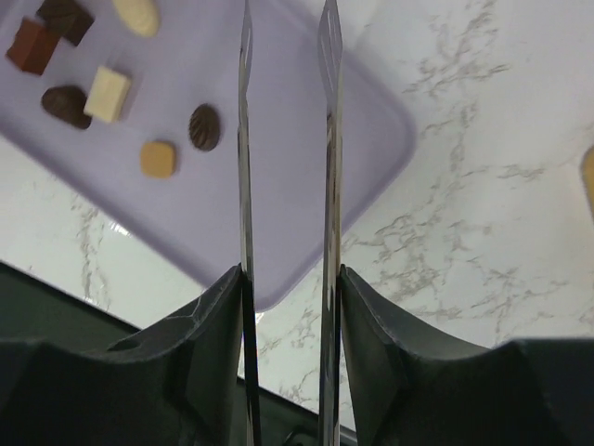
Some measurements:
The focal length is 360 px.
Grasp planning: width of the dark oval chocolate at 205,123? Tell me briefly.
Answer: roughly 2.3 cm
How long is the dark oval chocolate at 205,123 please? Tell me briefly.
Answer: Maybe 3.5 cm.
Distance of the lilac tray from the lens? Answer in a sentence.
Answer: It's about 27.7 cm away.
